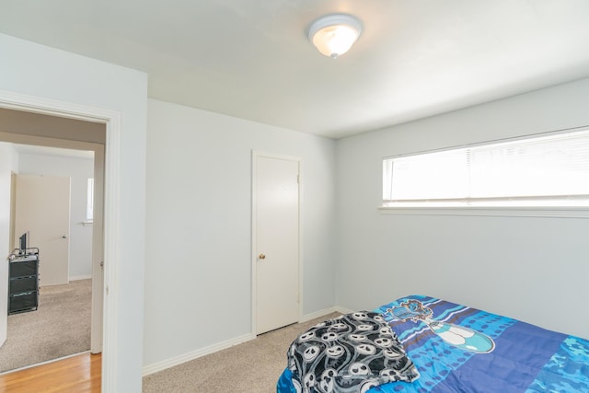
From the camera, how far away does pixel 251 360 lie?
2680 millimetres

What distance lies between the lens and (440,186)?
2.98m

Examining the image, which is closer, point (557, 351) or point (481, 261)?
point (557, 351)

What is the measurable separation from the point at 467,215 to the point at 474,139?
739mm

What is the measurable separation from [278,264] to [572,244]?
8.88ft

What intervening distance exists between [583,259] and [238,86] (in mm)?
2959

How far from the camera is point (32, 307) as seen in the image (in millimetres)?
3965

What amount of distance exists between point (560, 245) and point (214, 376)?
3038 mm

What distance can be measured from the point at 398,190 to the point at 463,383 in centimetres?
229

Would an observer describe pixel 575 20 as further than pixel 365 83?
No

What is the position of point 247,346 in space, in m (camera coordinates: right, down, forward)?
(-0.51, 1.61, 2.95)

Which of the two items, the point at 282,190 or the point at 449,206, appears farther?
the point at 282,190

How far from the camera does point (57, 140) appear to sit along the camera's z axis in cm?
271

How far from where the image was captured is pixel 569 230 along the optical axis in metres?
2.11

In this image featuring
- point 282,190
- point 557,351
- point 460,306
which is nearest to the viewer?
point 557,351

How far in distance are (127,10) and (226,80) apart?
84cm

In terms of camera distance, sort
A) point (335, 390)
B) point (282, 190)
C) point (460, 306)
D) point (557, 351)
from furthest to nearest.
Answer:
point (282, 190), point (460, 306), point (557, 351), point (335, 390)

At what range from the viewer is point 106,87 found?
1.91 meters

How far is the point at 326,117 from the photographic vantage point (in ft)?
10.0

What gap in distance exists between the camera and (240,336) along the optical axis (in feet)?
9.96

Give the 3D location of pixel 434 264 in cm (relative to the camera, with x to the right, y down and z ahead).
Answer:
(149, 72, 291)

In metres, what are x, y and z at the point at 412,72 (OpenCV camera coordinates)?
(0.87, -0.92, 2.03)

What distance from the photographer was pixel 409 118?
307cm
